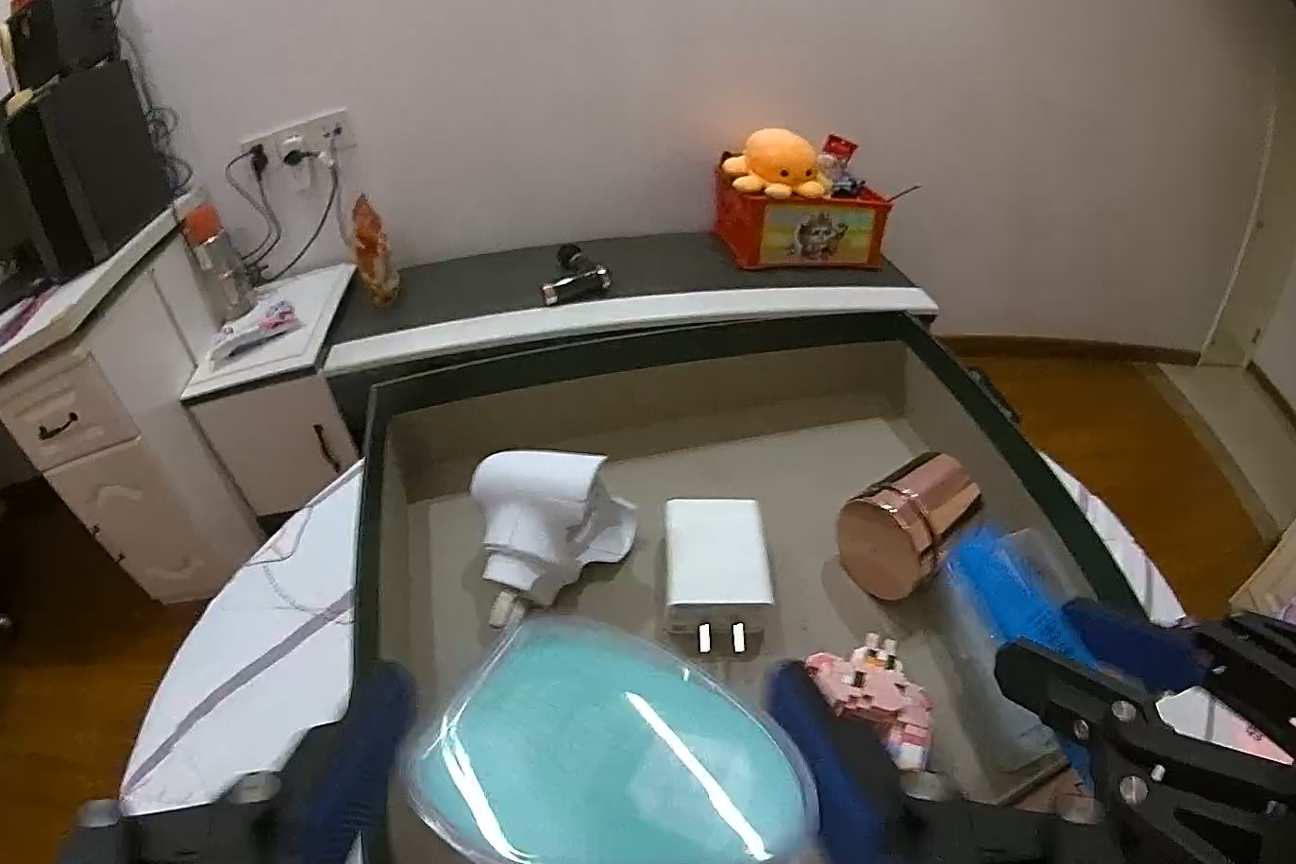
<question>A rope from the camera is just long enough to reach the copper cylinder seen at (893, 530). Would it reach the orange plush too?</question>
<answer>no</answer>
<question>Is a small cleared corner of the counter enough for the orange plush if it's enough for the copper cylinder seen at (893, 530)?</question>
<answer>no</answer>
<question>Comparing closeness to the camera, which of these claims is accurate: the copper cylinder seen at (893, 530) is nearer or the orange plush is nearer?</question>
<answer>the copper cylinder is nearer</answer>
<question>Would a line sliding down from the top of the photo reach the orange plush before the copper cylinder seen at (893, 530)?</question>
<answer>yes</answer>
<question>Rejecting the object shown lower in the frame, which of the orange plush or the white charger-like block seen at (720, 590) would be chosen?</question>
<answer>the orange plush</answer>
